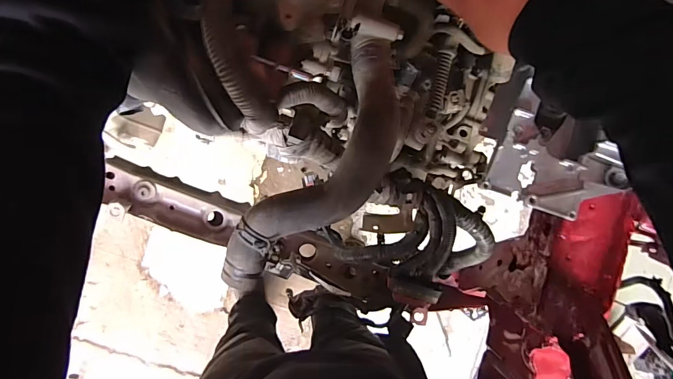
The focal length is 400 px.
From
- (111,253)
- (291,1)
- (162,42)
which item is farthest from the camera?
(111,253)

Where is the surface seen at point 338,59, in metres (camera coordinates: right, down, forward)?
(0.003, -0.153, 0.466)

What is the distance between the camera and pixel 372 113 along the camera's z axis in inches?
14.72

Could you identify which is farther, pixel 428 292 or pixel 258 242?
pixel 428 292

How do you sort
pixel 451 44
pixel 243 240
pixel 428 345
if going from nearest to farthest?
1. pixel 243 240
2. pixel 451 44
3. pixel 428 345

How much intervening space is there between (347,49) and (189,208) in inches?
20.14

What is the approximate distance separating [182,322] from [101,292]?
0.923ft

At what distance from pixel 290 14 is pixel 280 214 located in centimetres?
17.8

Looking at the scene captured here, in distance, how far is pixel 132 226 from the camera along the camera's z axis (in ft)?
4.376

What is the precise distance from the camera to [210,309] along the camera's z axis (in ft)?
4.490

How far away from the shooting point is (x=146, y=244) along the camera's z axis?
52.87 inches

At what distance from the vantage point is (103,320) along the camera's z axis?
1348 mm

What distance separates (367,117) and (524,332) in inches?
15.72

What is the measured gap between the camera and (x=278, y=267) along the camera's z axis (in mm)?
767

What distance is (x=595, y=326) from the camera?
18.48 inches

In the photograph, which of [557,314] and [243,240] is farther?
[557,314]

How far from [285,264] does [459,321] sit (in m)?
0.927

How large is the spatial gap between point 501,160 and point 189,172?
3.426 feet

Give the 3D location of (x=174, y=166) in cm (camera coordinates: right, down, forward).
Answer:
(-51.7, -7.5, 126.7)

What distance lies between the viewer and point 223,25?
0.289 meters

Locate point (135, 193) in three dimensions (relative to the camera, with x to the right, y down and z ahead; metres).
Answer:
(-0.402, 0.008, 0.793)

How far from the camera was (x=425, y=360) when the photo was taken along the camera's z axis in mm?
1459

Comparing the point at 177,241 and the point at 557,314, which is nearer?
the point at 557,314
